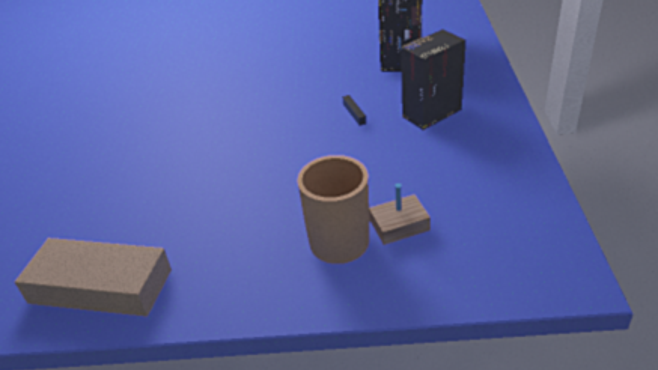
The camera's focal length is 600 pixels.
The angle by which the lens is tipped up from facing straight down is 49°.
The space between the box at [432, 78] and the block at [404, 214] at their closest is 0.166 m.
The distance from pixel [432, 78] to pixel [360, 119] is 0.128 m.
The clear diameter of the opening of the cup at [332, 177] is 0.068 m.
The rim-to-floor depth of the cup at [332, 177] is 0.100 m.
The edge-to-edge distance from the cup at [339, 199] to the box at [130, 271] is 0.161 m.
